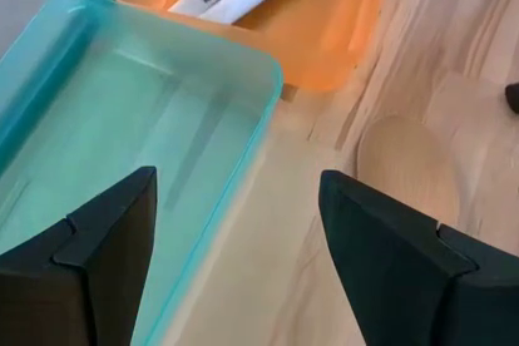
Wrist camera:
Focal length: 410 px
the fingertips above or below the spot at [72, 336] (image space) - Above.
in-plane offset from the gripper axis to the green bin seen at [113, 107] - Left 8.4 cm / down 4.5 cm.
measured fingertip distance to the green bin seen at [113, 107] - 24.0 cm.
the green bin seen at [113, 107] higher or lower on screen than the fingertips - Higher.
